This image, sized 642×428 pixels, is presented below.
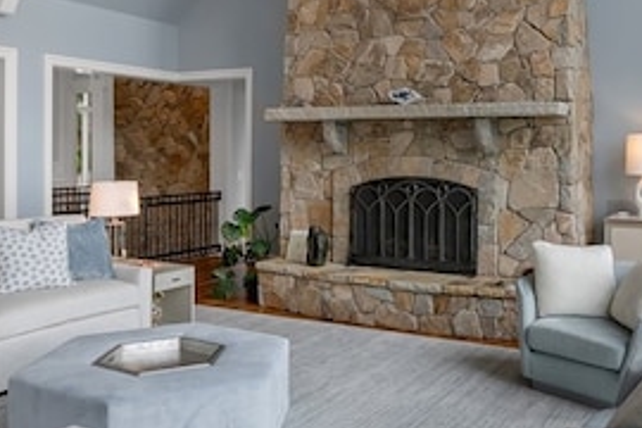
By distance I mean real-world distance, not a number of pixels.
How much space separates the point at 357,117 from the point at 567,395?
9.75 feet

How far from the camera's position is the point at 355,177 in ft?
22.2

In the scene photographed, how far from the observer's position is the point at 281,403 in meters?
3.96

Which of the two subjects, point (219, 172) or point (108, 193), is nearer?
point (108, 193)

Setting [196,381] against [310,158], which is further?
[310,158]

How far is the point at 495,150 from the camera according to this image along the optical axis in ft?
19.7

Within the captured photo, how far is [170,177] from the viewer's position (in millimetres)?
11666

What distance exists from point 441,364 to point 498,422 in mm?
1047

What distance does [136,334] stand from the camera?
4.14 m

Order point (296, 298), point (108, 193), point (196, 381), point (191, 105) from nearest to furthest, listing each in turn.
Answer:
point (196, 381) → point (108, 193) → point (296, 298) → point (191, 105)

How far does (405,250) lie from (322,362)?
1765 millimetres

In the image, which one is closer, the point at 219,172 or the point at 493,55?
the point at 493,55

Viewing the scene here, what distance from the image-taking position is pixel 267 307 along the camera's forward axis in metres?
6.92

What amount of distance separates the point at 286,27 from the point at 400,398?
4.05m

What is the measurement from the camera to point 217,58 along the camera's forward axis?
8272mm

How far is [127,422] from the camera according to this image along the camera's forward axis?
3.24 m

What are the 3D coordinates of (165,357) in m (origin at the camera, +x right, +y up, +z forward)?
(-0.75, -0.69, 3.87)

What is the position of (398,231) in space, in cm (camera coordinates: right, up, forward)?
(69, -14, 666)

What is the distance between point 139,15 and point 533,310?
5435 mm

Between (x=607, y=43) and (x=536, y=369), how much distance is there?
3122 mm

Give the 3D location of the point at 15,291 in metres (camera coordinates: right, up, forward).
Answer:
(-1.91, -0.47, 4.98)

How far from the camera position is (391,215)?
6704mm

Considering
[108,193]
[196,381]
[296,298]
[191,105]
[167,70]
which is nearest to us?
[196,381]
